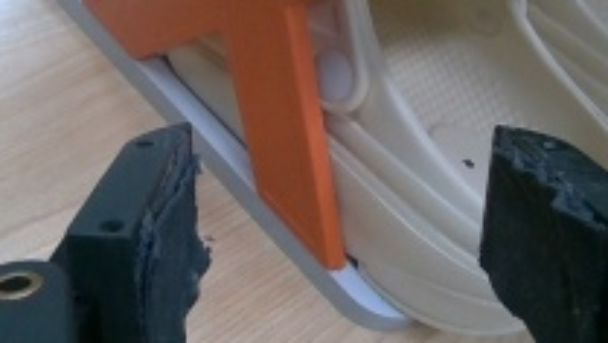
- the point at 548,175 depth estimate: 8.8 centimeters.
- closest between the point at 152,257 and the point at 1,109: The point at 152,257.
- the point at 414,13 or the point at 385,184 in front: The point at 385,184.
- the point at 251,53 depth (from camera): 18.6 centimeters.
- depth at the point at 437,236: 18.5 centimeters.
